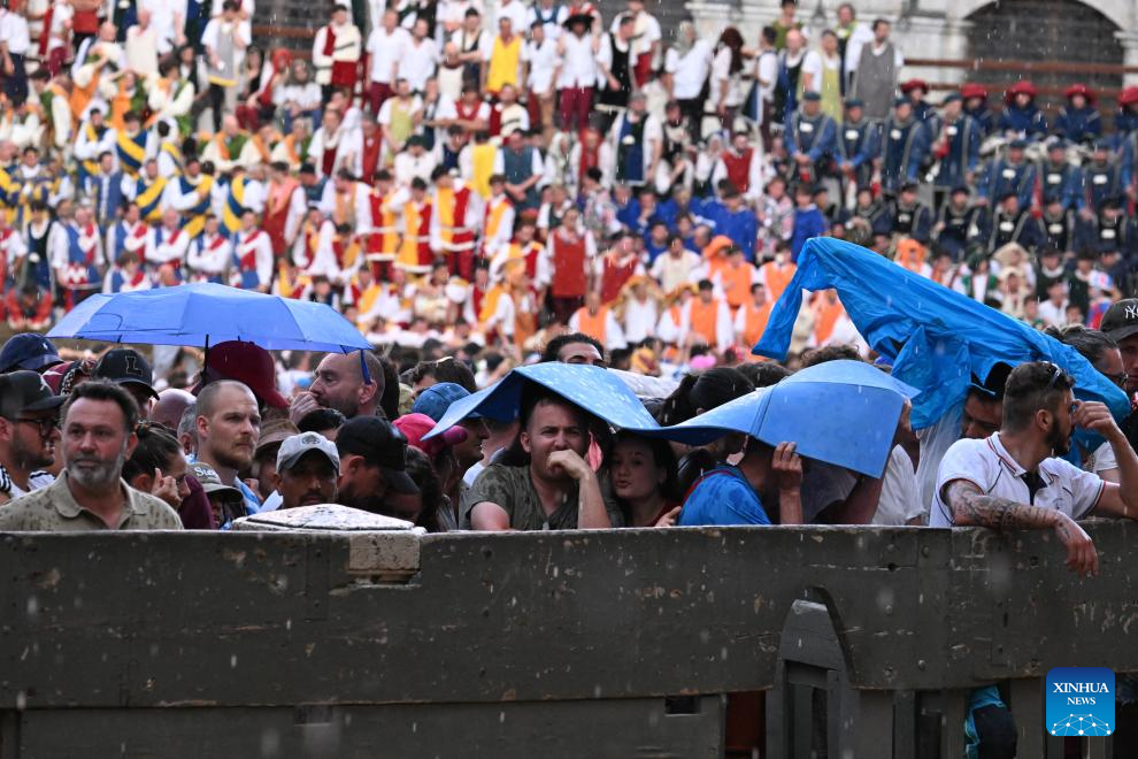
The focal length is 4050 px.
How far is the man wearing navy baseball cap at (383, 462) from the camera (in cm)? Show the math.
Endpoints: (376, 416), (377, 514)
Actual size: about 32.7 cm
Size in the image = sqrt((377 - 376)^2 + (514 - 416)^2) = 98 px
Distance from the camera = focal length * actual size / size in the image = 4050 * 32.7 / 98 = 1351.4 cm
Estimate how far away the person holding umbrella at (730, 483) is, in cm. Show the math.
Endpoints: (676, 515), (803, 515)
Actual size: about 38.9 cm
Size in the image = 803 - 676 = 127 px
Distance from the camera = focal length * actual size / size in the image = 4050 * 38.9 / 127 = 1240.5 cm
